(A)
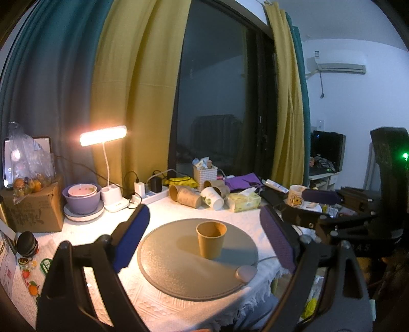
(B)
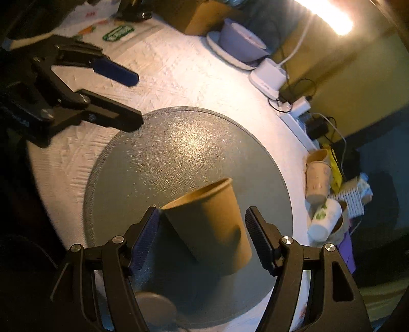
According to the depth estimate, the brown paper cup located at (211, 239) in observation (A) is 31.2 centimetres from the camera.
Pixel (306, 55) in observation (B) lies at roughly 27.8 centimetres from the camera.
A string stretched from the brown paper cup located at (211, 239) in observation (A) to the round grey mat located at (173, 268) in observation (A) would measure 11.3 centimetres.
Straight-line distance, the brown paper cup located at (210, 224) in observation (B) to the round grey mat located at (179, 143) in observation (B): 12.2 centimetres.
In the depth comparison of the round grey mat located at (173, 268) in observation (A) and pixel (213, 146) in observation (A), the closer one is the round grey mat located at (173, 268) in observation (A).
